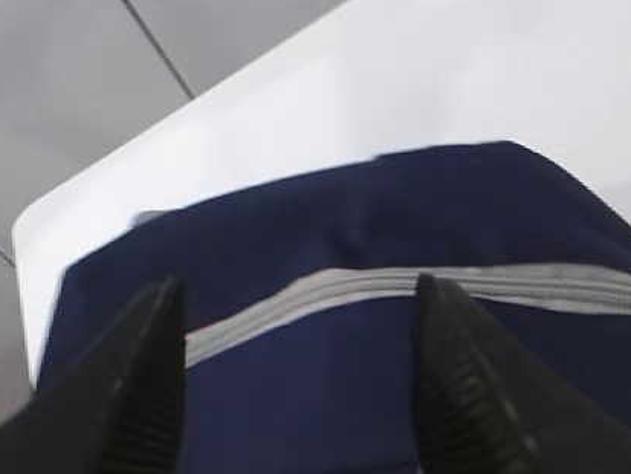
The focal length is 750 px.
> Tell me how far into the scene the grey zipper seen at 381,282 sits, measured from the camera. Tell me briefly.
Looks like 0.224 m.
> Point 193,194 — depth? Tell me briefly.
It's roughly 0.649 m from the lens.
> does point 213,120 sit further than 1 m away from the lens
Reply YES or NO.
NO
